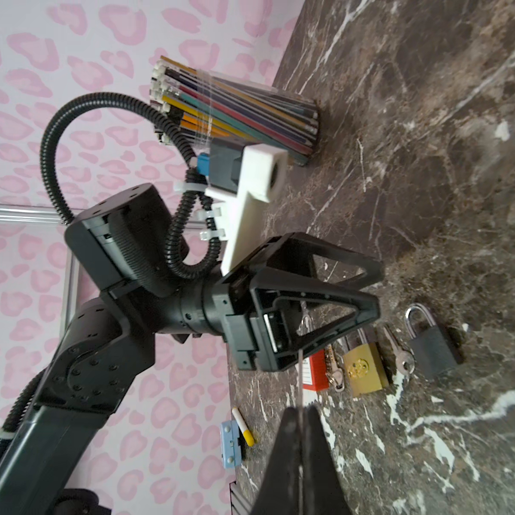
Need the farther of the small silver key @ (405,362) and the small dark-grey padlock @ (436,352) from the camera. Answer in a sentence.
From the camera's viewpoint, the farther of the small silver key @ (405,362) and the small dark-grey padlock @ (436,352) is the small silver key.
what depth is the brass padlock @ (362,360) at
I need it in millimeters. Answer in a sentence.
The distance between the lens and the brass padlock @ (362,360) is 270 mm.
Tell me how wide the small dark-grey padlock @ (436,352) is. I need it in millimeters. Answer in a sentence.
To grasp the small dark-grey padlock @ (436,352), the gripper must open about 30 mm.
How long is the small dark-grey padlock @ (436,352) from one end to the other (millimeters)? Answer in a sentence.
End to end, the small dark-grey padlock @ (436,352) spans about 53 mm.
